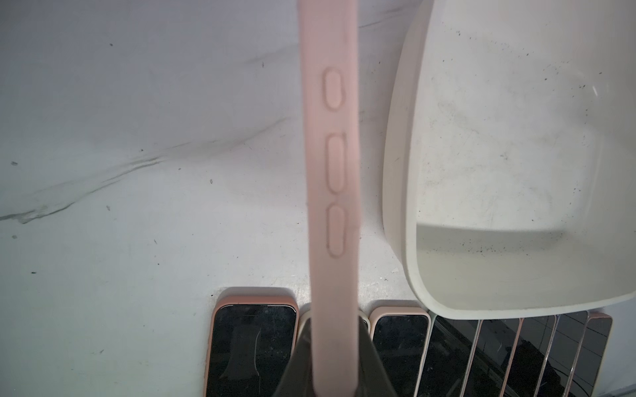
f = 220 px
The surface at (125, 276) — depth? Give it in cm. Round it. Leave out the unit.
17
Pick the nearer of the surface at (279, 58) and the surface at (457, 108).
surface at (279, 58)
Quick one: depth of the surface at (384, 294)? Give it in cm. Round it. Leave out the unit.
24
What depth does the camera see the surface at (470, 330) at? Give it in cm. Round it. Leave out the unit.
28
How far does the camera sit from the surface at (519, 107)? Give it in cm. Round it. Leave out the unit.
26
What distance is the surface at (530, 50) from the camera at? Give it in cm. Round it. Leave out the unit.
26
